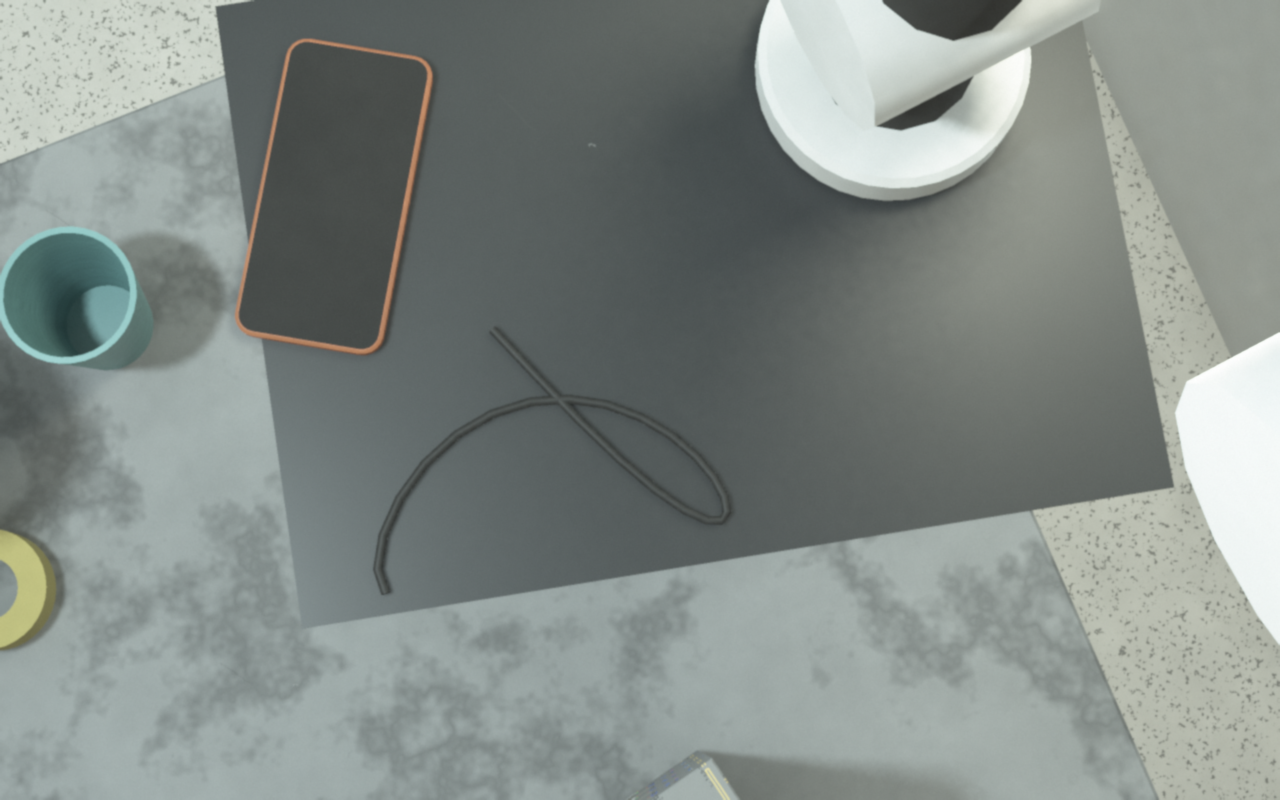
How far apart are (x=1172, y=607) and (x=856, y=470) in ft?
2.464

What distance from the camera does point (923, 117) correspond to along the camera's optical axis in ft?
3.560

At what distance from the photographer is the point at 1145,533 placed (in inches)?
70.28

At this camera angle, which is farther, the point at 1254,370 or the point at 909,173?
the point at 909,173

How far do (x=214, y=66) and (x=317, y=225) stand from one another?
2.516 feet

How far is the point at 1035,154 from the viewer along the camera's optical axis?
44.67 inches

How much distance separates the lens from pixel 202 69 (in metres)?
1.837

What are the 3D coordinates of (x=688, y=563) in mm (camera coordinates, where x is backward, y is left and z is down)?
(-1104, -24, 82)

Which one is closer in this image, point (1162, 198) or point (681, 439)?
point (681, 439)

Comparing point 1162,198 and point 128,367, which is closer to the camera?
point 128,367

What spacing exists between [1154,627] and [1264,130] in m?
0.439

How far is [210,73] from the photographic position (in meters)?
1.836

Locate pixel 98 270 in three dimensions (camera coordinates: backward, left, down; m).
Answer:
(-1.096, 0.270, -0.065)

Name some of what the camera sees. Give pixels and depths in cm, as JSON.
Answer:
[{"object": "phone", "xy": [334, 197], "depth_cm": 112.1}]

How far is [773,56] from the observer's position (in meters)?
1.105

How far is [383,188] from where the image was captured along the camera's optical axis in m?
1.122

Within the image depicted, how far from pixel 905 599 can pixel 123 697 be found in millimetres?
394

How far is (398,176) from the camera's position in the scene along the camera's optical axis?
3.684 feet
